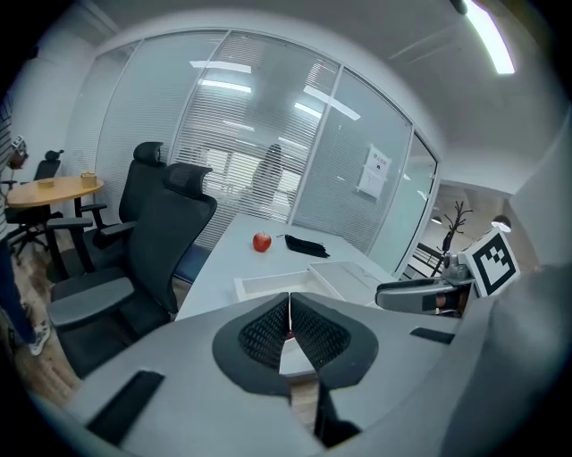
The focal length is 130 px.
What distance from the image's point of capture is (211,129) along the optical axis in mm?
774

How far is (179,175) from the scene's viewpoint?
0.55 m

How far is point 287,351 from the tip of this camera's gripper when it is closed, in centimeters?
20.5

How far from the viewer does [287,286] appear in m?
0.37

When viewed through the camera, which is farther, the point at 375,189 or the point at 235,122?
the point at 375,189

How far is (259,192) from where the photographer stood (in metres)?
1.01

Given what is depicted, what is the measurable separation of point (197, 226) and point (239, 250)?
0.21m

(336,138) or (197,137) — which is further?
(336,138)

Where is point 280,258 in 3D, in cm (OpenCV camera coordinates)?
(-3.1, 12.5, 55.0)

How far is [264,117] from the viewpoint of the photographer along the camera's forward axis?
32.49 inches

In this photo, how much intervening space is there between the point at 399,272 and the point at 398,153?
1.83 m

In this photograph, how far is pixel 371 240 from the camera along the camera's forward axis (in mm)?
1425

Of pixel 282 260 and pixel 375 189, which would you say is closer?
pixel 282 260

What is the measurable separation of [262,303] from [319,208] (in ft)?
3.71

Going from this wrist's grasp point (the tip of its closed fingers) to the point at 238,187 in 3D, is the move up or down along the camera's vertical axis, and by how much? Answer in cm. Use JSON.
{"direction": "up", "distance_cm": 35.8}

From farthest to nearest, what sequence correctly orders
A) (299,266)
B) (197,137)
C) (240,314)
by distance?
(197,137)
(299,266)
(240,314)

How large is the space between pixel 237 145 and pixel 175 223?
2.277ft

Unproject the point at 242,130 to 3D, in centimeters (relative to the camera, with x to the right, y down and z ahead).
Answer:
(-32.7, -70.9, 82.9)

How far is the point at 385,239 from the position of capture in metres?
1.51

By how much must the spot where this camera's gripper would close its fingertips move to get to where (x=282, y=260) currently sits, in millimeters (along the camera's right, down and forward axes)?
(-28, 78, 434)

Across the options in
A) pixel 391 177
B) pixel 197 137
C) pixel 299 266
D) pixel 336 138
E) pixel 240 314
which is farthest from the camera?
pixel 391 177

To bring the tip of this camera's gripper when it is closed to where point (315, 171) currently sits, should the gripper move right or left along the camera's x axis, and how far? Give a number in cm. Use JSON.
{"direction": "right", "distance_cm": 22.2}

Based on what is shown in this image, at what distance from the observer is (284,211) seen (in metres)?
1.10

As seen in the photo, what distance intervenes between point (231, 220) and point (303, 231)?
0.58 metres

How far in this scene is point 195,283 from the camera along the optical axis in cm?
28.5

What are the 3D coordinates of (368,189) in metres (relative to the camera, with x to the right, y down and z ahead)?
(0.801, -0.383, 1.196)

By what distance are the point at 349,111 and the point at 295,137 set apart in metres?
0.60
